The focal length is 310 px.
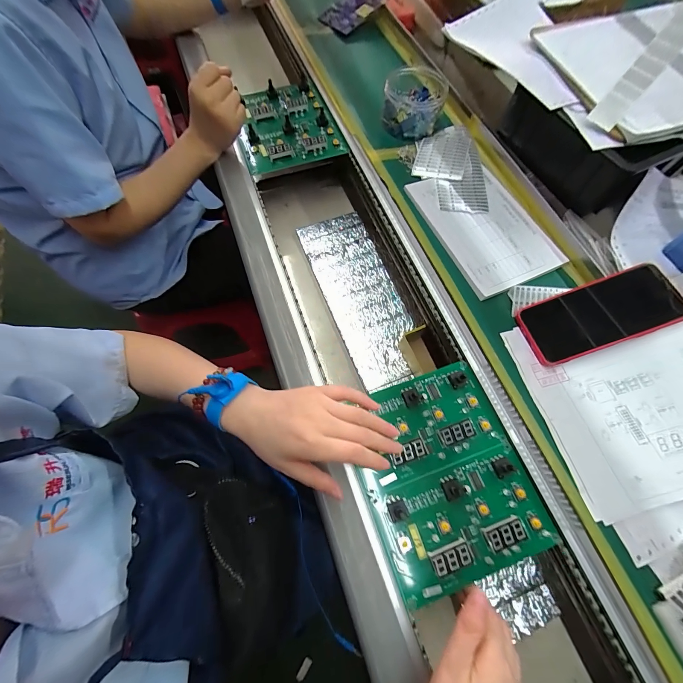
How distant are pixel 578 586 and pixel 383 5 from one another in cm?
99.4

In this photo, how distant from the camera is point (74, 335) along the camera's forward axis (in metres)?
0.303

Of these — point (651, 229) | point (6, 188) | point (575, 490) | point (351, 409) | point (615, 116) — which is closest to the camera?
point (351, 409)

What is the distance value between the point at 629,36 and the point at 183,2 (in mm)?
881

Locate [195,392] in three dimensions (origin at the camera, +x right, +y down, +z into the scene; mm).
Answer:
(-136, 48, 290)

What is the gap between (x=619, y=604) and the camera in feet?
0.920

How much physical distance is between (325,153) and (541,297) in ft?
1.317

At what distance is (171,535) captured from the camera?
0.867ft

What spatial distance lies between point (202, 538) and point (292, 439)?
144mm

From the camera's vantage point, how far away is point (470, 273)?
0.404 metres

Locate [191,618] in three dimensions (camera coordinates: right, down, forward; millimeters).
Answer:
(-120, 222, 249)

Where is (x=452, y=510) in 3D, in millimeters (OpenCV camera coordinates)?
(114, 173, 316)

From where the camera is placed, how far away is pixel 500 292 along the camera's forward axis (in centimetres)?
39.5

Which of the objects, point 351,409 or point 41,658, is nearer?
point 41,658

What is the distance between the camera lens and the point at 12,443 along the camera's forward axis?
0.657 ft

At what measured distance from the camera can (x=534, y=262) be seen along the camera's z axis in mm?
411

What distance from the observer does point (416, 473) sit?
33.0cm

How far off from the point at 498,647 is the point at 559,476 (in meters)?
0.158

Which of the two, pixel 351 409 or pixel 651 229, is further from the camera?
pixel 651 229

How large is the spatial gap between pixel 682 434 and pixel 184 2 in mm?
1189

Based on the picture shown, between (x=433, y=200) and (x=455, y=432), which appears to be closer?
(x=455, y=432)

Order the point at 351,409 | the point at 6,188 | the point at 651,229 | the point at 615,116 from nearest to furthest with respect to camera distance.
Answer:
1. the point at 351,409
2. the point at 615,116
3. the point at 651,229
4. the point at 6,188

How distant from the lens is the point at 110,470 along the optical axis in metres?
0.265
